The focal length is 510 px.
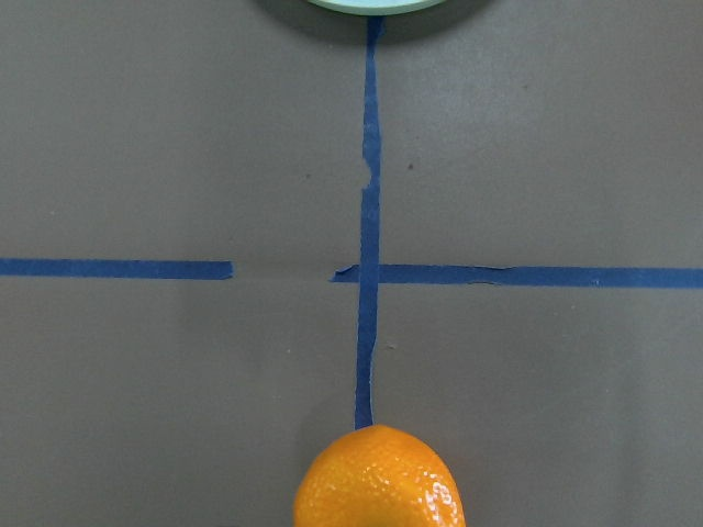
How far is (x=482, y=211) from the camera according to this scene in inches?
10.41

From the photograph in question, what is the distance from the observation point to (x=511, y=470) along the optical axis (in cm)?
24.8

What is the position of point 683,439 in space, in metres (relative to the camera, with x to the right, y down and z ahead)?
(0.159, 0.086, 0.244)

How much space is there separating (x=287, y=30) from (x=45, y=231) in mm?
175

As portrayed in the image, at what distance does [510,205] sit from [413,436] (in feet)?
0.418

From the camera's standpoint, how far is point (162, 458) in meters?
0.262

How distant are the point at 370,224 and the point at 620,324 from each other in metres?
0.134

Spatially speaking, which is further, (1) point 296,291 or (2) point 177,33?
(2) point 177,33

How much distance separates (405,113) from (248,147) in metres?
0.088

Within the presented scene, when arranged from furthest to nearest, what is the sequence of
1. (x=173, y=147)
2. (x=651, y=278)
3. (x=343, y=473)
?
(x=173, y=147), (x=651, y=278), (x=343, y=473)

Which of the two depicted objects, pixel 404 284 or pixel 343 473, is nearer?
pixel 343 473

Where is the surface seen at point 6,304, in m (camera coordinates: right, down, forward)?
(-0.191, 0.024, 0.278)

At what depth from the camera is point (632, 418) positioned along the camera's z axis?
247 millimetres

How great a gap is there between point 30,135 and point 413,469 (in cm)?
27.5

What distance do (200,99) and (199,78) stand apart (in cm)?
1.3

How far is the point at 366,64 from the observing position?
0.279 m

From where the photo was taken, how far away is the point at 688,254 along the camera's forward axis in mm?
254

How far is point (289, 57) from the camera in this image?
28.4cm

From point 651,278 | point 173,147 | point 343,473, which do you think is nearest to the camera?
point 343,473

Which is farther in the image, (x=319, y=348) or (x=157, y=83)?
(x=157, y=83)

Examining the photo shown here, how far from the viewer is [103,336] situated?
0.272m

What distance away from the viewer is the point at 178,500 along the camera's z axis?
258 mm

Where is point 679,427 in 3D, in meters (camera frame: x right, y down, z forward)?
(0.158, 0.080, 0.244)
